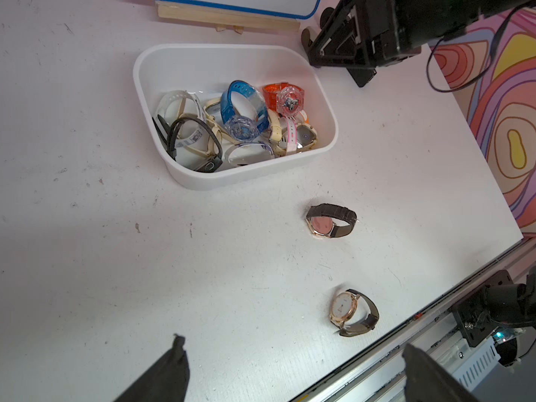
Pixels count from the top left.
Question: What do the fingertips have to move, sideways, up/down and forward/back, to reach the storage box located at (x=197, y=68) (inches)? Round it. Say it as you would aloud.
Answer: Five inches left / four inches up / thirteen inches forward

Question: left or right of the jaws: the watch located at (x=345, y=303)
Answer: Right

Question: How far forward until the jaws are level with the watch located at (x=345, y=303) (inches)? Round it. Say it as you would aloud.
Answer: Seven inches

